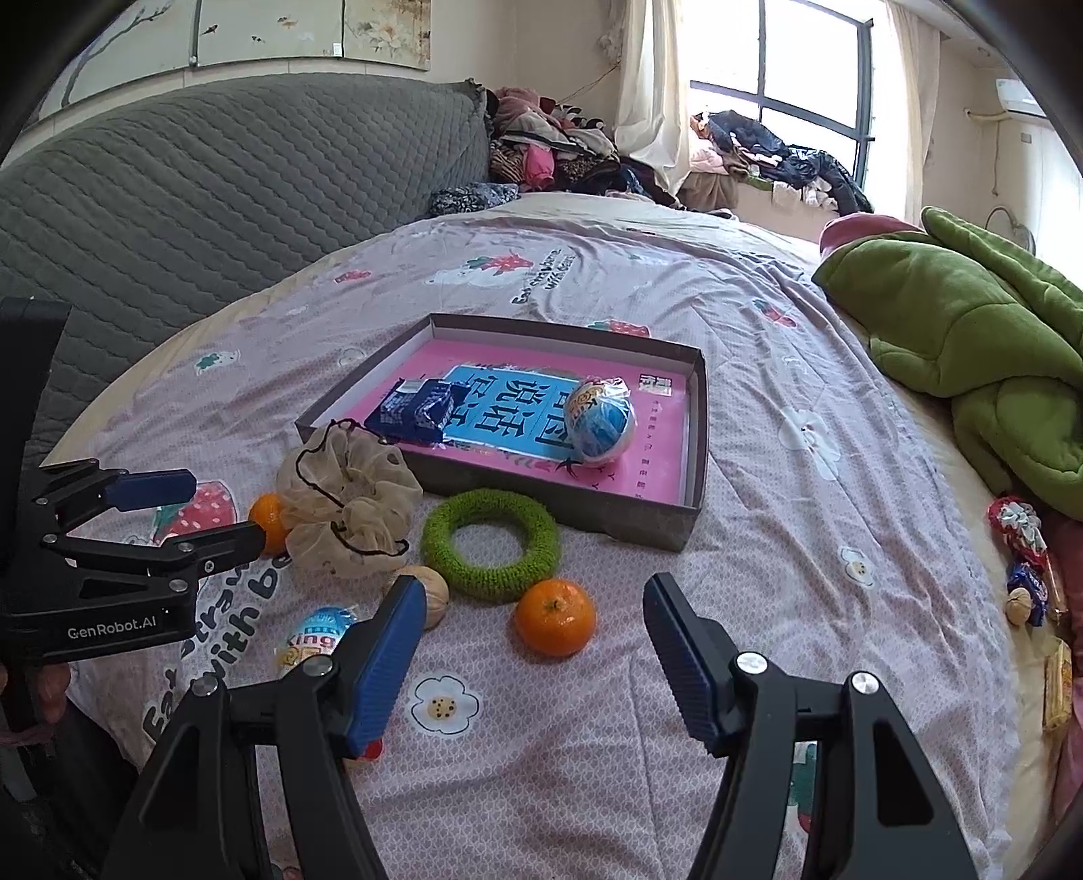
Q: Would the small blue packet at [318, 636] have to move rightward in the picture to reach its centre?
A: yes
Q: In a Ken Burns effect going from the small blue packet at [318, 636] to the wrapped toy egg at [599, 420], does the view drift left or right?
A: right
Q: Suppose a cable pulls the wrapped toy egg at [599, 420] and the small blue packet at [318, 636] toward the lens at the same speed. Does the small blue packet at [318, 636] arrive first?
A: yes
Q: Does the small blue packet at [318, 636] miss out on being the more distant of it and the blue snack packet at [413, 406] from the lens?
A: yes
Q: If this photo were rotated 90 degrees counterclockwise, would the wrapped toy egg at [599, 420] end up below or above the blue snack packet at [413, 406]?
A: above
